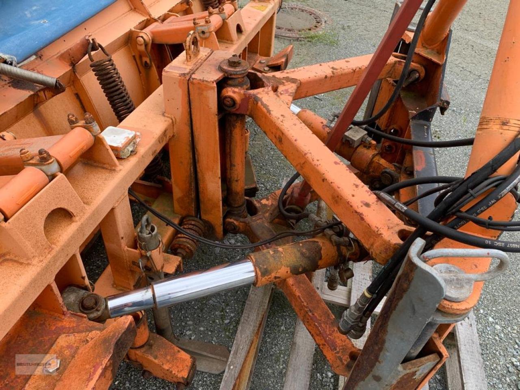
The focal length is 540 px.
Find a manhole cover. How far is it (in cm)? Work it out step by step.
Pixel: (298, 21)
Endpoints: (276, 22), (326, 18)
Apparent size = √((326 − 276)² + (22 − 18)²) = 50 px
Real size ≈ 43.2 cm
Depth = focal length × real size / apparent size = 540 × 43.2 / 50 = 466.6 cm
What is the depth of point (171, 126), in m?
1.709
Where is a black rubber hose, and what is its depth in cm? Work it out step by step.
Pixel: (229, 246)
Endpoints: (128, 191), (338, 224)
Apparent size = √((338 − 128)² + (224 − 191)²) = 213 px
Real size ≈ 73.3 cm
Depth = focal length × real size / apparent size = 540 × 73.3 / 213 = 185.8 cm
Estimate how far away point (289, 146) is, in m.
1.582
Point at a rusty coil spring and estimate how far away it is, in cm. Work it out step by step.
Pixel: (111, 83)
Endpoints: (92, 41), (127, 116)
Apparent size = √((127 − 92)² + (116 − 41)²) = 83 px
Real size ≈ 27.6 cm
Depth = focal length × real size / apparent size = 540 × 27.6 / 83 = 179.6 cm
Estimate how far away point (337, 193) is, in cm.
145.9
